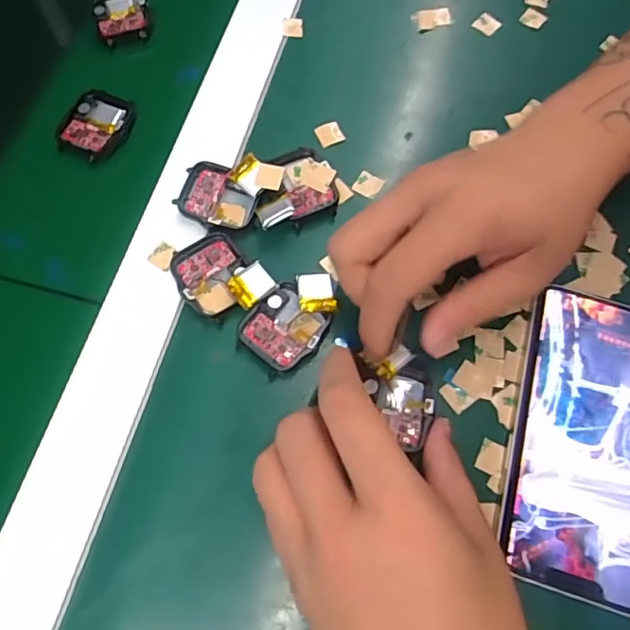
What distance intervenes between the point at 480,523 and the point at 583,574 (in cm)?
6.4

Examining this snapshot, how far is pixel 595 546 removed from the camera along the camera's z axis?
263 millimetres

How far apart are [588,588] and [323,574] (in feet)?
0.416

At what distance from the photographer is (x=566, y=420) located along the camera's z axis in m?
0.280

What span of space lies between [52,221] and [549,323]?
28.4 centimetres

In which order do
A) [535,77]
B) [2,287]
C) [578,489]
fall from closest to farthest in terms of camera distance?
[578,489] < [2,287] < [535,77]

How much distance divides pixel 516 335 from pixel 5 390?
0.880ft

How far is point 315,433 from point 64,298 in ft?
0.544

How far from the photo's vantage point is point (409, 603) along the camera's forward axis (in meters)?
0.197

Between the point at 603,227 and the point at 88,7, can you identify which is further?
the point at 88,7

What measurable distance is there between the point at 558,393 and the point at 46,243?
28.9 centimetres

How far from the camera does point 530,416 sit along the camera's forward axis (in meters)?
0.282

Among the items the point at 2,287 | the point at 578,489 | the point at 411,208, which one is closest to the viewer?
the point at 411,208

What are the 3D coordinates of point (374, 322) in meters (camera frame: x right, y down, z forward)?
(0.026, 0.002, 0.242)

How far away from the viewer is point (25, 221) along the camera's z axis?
12.60 inches

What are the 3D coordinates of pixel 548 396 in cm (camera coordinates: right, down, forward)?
(11.7, 4.0, 28.4)

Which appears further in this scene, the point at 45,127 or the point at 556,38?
the point at 556,38

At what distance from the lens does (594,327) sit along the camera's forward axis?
296 millimetres

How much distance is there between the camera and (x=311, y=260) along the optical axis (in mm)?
324

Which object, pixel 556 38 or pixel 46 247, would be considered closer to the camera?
pixel 46 247

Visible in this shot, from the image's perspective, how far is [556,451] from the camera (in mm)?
276

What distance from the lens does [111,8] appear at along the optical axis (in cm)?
36.5

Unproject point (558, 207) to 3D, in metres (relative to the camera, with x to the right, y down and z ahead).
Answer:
(0.104, -0.046, 0.234)
